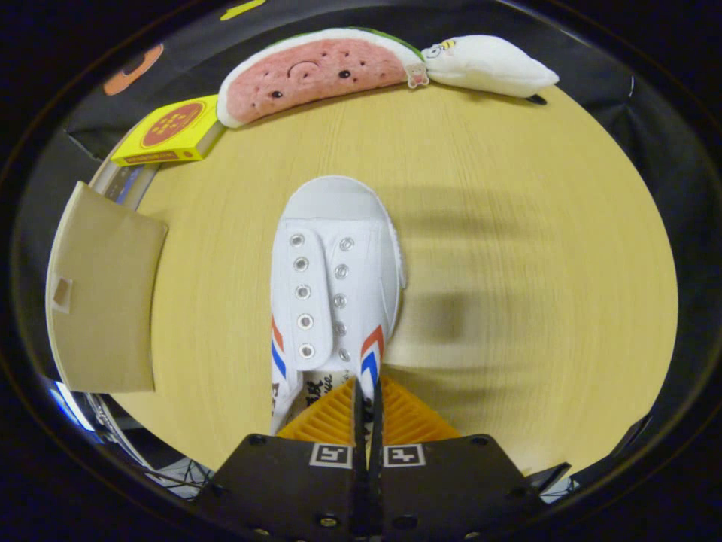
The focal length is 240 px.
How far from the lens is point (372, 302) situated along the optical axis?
0.135 metres

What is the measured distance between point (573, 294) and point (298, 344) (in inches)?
8.12

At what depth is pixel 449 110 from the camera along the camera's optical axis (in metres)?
0.209

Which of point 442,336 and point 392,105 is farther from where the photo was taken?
point 392,105

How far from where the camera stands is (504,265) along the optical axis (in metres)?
0.155

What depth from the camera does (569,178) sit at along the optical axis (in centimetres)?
16.2

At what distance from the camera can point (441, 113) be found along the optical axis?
209 mm

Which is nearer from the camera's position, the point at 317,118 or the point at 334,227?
the point at 334,227

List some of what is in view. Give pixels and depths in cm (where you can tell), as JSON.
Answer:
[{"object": "white plush", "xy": [491, 66]}, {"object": "yellow box", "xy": [170, 132]}, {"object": "watermelon-slice plush", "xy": [310, 74]}, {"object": "white canvas shoe", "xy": [333, 285], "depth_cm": 14.2}]

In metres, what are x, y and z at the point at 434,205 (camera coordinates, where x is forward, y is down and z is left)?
(0.178, -0.060, -0.057)

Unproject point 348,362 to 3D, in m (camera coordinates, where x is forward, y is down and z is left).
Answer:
(0.135, 0.062, 0.008)

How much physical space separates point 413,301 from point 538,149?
0.239 m

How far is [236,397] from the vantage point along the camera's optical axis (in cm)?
16.3

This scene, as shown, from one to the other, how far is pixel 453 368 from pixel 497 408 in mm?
54

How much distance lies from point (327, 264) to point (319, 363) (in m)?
0.066

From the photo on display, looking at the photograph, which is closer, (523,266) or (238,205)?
(523,266)

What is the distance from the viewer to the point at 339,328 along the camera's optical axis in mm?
138

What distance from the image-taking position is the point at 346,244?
14.6 centimetres
